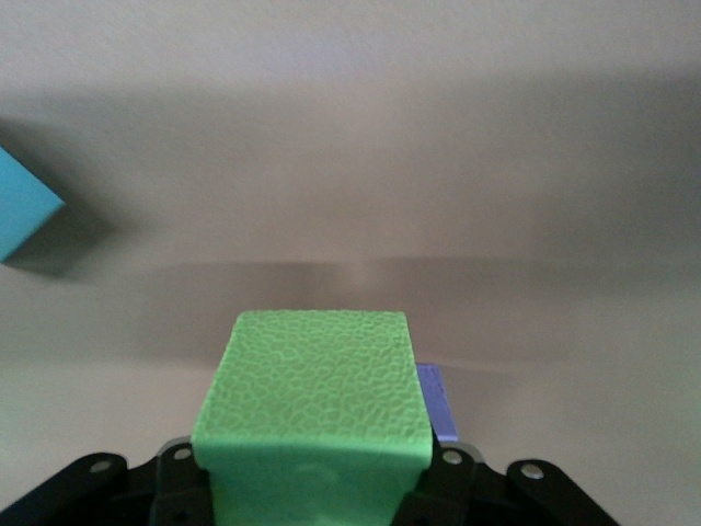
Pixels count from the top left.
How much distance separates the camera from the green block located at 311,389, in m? 0.120 m.
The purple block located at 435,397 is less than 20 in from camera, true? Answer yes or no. Yes.
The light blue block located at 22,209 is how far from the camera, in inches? 7.1 in.
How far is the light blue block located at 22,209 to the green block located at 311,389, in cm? 15.5 cm.
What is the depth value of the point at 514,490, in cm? 10.3 cm.
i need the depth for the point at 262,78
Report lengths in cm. 17.3 cm.
